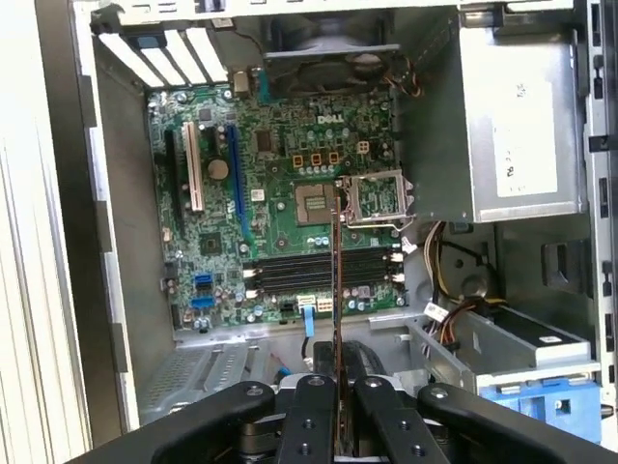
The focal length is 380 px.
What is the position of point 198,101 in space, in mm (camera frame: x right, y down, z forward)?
(-112, -135, 381)

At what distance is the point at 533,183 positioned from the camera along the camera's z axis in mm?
259

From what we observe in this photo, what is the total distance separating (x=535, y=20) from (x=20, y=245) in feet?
1.630

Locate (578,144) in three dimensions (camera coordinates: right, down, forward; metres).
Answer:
(0.184, -0.063, 0.258)

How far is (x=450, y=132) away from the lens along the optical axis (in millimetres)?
281

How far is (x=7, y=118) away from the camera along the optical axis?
0.383 metres

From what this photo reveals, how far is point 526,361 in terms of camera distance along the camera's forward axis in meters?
0.275

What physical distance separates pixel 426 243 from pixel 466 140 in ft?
0.520

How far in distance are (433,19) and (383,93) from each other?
0.445ft

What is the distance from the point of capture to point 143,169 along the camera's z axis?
0.363 metres

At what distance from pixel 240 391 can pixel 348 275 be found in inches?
11.56

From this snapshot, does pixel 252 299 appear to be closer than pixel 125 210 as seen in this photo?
No

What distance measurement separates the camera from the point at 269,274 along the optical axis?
1.279 ft

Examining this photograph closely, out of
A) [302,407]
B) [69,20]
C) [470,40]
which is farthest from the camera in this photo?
[470,40]

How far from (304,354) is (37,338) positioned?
0.938 ft

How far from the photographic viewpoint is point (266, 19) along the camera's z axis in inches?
9.41

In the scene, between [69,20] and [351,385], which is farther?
[69,20]

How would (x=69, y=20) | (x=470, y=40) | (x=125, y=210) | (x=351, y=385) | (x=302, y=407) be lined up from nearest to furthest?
(x=302, y=407)
(x=351, y=385)
(x=69, y=20)
(x=470, y=40)
(x=125, y=210)

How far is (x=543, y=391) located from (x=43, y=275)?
0.465 m

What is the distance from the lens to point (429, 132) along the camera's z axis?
1.051 feet

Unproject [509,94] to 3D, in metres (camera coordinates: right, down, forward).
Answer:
(0.134, -0.096, 0.254)

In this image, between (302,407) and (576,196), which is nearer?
(302,407)

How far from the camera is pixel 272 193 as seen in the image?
1.280ft
